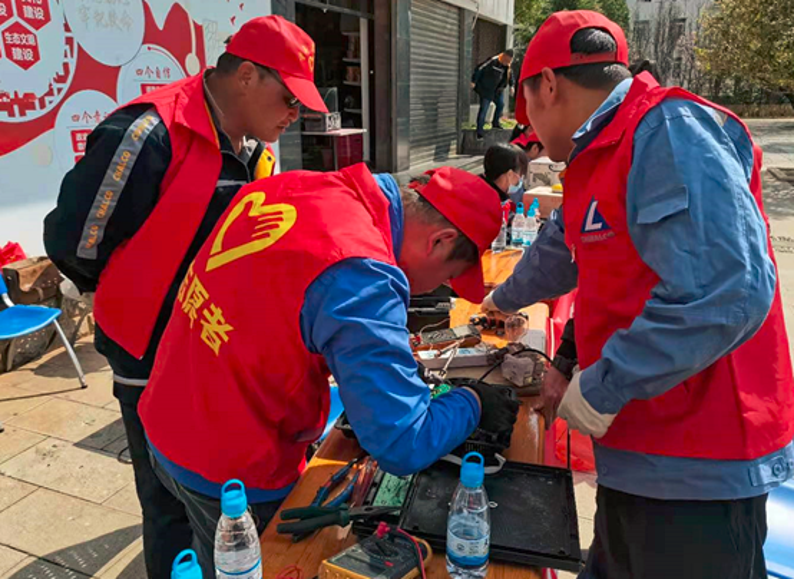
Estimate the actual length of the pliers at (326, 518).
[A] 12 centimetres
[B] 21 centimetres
[B] 21 centimetres
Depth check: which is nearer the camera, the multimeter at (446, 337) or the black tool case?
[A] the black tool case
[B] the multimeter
[A] the black tool case
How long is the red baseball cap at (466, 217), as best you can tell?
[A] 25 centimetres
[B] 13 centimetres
[A] 25 centimetres
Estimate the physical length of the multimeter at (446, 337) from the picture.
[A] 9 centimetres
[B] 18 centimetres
[B] 18 centimetres
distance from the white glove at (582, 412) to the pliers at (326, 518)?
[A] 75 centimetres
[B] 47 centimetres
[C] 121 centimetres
[B] 47 centimetres
